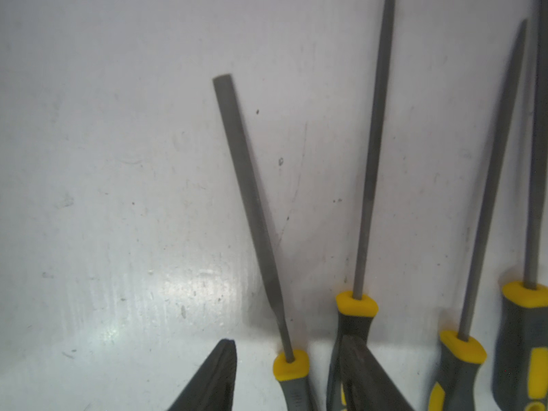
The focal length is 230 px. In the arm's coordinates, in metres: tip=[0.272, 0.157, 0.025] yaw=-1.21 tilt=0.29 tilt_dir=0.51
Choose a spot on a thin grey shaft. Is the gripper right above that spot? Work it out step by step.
Thin grey shaft: pixel (507, 103)
Spot straight below the gripper: (266, 325)
Offset right in the picture ≈ 0.088 m
Offset up in the picture ≈ 0.089 m
Picture right, in the arm's axes = (cos(yaw), sin(yaw)) = (cos(-1.21), sin(-1.21)) = (0.353, -0.936)
Picture up, in the arm's axes = (-sin(yaw), cos(yaw)) = (0.936, 0.353)
Move = offset right × picture right + offset up × picture up = 0.088 × (0.353, -0.936) + 0.089 × (0.936, 0.353) = (0.114, -0.051) m
Goal = tip + move = (0.272, 0.157) + (0.114, -0.051) = (0.386, 0.106) m
Length of the move = √(0.114² + (-0.051)²) = 0.125 m
Lined up (within 0.02 m)? 0.125 ≥ 0.02, so no
